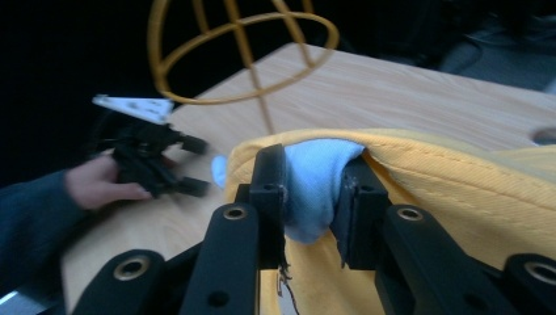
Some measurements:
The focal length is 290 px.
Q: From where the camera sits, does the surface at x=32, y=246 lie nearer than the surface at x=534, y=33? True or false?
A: True.
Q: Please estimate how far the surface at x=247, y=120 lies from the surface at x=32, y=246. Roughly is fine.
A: Close to 336mm.
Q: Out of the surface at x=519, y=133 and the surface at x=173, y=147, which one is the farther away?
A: I'd go with the surface at x=173, y=147.
